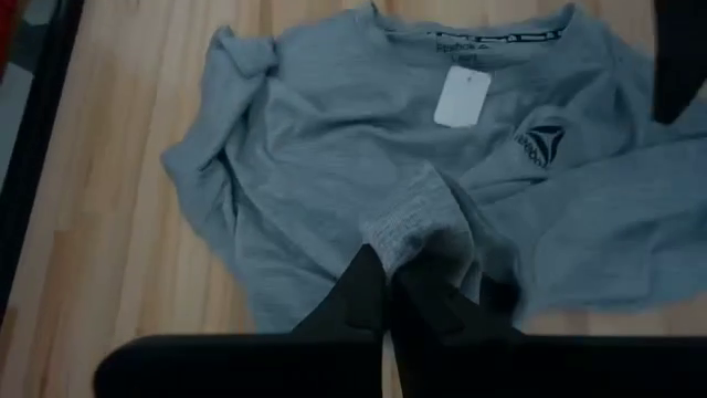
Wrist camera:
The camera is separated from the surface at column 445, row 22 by 33.3 centimetres.
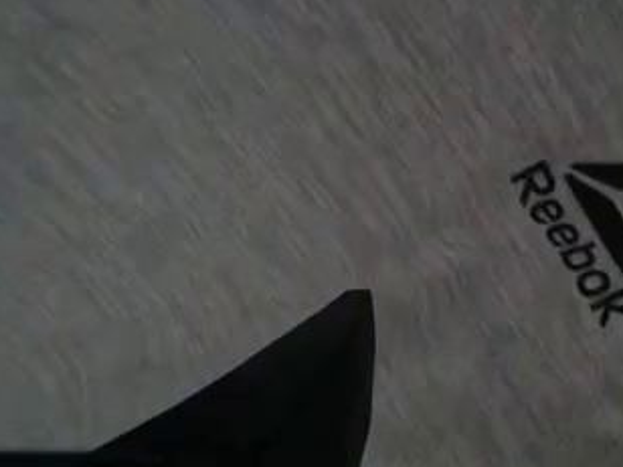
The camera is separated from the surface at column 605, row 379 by 13.5 centimetres.
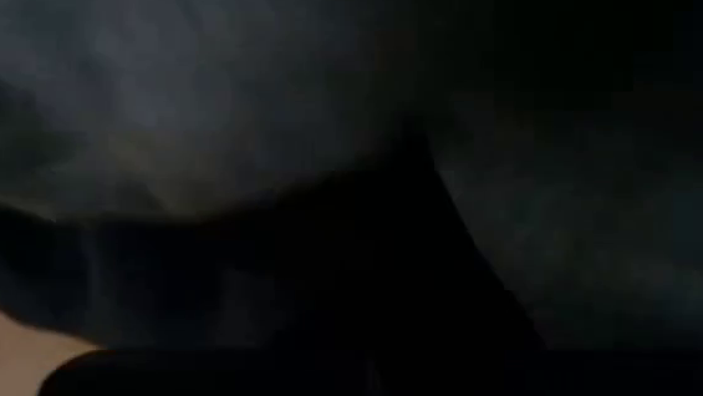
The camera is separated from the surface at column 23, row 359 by 16.1 centimetres.
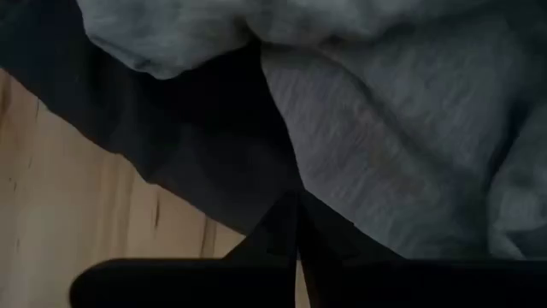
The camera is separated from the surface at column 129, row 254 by 20.6 centimetres.
